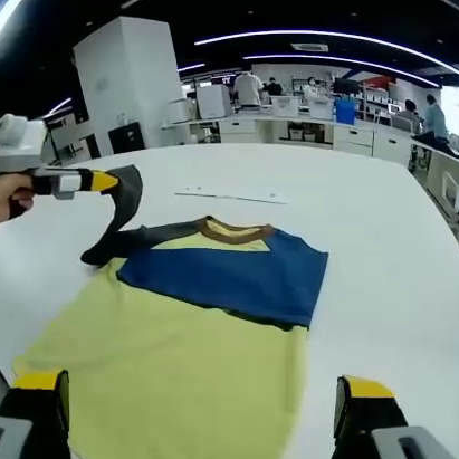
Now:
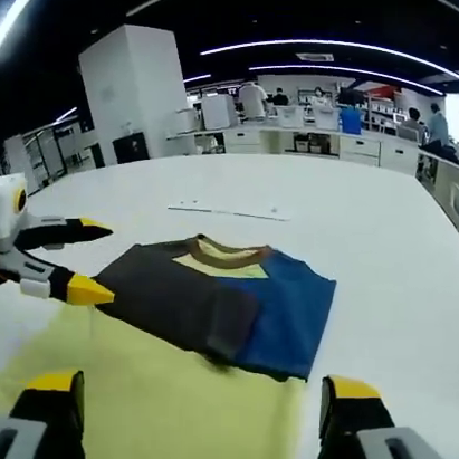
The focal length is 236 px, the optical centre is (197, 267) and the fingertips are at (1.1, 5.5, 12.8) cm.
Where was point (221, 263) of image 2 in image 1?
[228, 239]
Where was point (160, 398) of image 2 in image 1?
[183, 349]
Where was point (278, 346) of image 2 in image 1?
[282, 304]
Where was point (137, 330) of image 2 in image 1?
[158, 295]
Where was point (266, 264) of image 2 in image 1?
[268, 239]
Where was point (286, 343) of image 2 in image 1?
[289, 301]
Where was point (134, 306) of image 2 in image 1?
[153, 276]
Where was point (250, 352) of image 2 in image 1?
[259, 309]
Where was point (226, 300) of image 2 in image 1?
[235, 269]
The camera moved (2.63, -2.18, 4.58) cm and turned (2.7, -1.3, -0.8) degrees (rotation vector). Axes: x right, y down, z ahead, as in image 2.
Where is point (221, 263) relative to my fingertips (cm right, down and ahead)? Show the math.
Same point in image 1: (228, 239)
Lens distortion: small
With the camera's turn undone = (228, 239) rotated by (-2.7, 1.3, 0.8) degrees = (234, 251)
Parallax in x = 234 − 221 = 13 px
Pixels from centre = 234 − 197 = 37 px
Depth = (focal length × move right − pixels from centre × move ahead) / parallax = (236 × 2.63 − 37 × 4.58) / 13 = (620.68 − 169.46) / 13 = 451.22 / 13 = 34.7 cm
Right of the camera = (x − centre x) × depth / focal length = (221 − 197) × 34.7 / 236 = 3.5 cm
Down from the camera = (y − centre y) × depth / focal length = (263 − 267) × 34.7 / 236 = -0.6 cm
From the fingertips = (right, down, depth) − fingertips = (3.5, -0.6, 34.7) − (1.1, 5.5, 12.8) = (2.4, -6.1, 21.9) cm
Between the fingers? no
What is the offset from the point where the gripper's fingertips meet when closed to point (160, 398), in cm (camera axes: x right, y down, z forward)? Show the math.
Same point in image 1: (183, 349)
Lens distortion: too large to triangulate
Depth ≈ 20.1 cm
Right of the camera ≈ -3.6 cm
Down from the camera ≈ 12.6 cm
From the fingertips = (right, down, depth) − fingertips = (-3.6, 12.6, 20.1) − (1.1, 5.5, 12.8) = (-4.7, 7.1, 7.3) cm
Between the fingers? no
